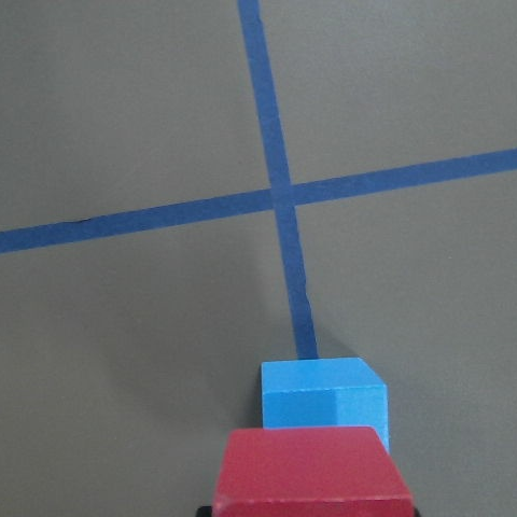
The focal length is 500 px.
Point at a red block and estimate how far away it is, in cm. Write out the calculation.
Pixel: (306, 471)
Endpoints: (221, 471), (397, 471)
Size in pixels = 397 − 221 = 176 px
Actual size ≈ 4.8 cm
Distance = focal length × actual size ÷ size in pixels = 500 × 4.8 ÷ 176 = 13.6 cm
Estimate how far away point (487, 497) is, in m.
0.244
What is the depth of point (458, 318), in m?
0.241
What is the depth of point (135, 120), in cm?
23.3
